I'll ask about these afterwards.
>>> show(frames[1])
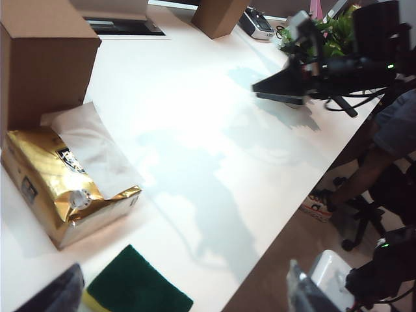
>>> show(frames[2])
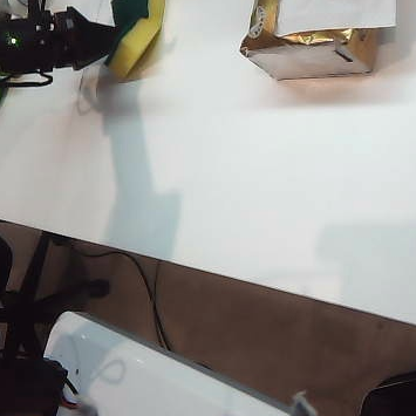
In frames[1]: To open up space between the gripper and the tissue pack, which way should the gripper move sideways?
right

